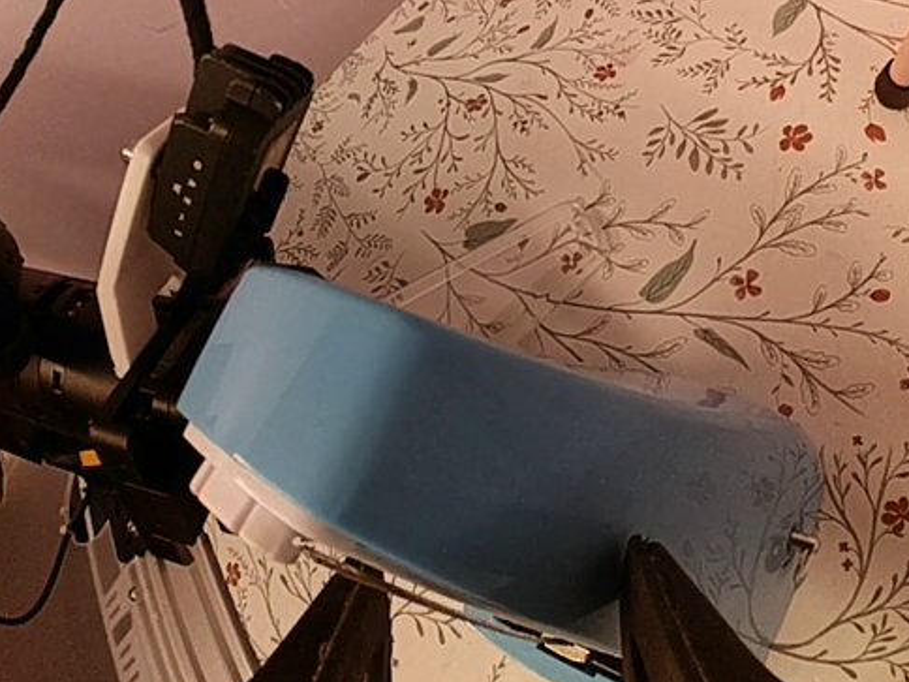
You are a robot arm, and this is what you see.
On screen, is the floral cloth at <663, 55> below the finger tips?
no

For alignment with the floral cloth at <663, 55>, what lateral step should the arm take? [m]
right 0.097 m

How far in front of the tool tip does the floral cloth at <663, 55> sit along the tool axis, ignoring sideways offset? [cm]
30.2 cm

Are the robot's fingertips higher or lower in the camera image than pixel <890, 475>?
lower

